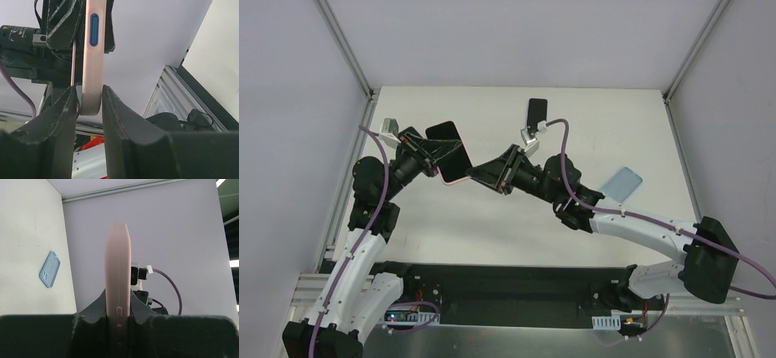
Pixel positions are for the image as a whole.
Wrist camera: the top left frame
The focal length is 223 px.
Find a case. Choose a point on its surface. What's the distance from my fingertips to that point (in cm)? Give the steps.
Where the fingertips would meet: pixel (89, 90), depth ≈ 14.9 cm
Case: pixel (94, 27), depth ≈ 12.7 cm
Forward = object depth - fingertip depth = 12.7 - 14.9 = -2.2 cm
Right of the fingertips ≈ 0.3 cm
Down from the fingertips ≈ -3.9 cm
Straight-line distance = sqrt(forward^2 + right^2 + down^2) = sqrt((-2.2)^2 + 0.3^2 + (-3.9)^2) = 4.5 cm
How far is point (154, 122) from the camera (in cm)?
41.9
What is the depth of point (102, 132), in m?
0.764
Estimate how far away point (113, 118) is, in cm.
9.1
